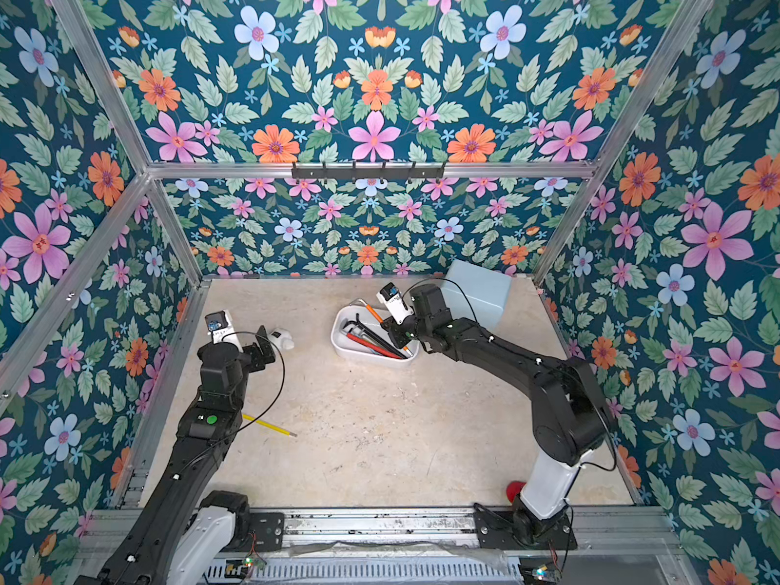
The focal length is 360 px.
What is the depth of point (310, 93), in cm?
81.3
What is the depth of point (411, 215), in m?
1.085
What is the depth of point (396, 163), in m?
0.951
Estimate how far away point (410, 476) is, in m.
0.832
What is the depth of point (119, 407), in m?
0.882
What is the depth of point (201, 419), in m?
0.557
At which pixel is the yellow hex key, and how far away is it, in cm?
(287, 432), 89.5 cm
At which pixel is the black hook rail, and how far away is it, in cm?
(364, 170), 93.6 cm
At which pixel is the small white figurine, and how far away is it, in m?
(281, 337), 1.028 m
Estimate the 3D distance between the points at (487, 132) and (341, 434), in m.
0.836
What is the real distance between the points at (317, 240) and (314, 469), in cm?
67.9
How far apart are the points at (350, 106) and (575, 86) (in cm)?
51.2
